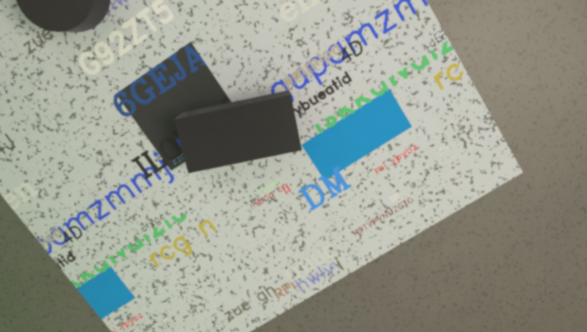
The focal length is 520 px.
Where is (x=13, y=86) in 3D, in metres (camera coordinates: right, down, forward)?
(-0.188, -0.053, 0.339)

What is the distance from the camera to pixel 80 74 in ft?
1.113

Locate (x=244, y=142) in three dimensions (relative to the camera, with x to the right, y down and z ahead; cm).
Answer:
(-3.1, -1.5, 32.5)

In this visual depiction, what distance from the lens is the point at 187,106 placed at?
1.141 feet

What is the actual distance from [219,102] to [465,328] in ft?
0.809

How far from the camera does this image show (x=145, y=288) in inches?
14.89

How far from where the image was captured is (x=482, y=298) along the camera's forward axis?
0.392m

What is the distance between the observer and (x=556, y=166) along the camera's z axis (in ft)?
1.216

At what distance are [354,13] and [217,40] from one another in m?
0.090

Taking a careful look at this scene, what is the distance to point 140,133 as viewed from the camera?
35.1cm

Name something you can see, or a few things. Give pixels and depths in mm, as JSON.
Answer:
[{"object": "block", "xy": [238, 132], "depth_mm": 323}]

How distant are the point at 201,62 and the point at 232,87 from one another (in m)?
0.026

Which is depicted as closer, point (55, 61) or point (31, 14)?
point (31, 14)

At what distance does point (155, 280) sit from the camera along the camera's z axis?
377 mm

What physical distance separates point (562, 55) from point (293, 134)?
0.607 ft

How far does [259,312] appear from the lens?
38.7 cm
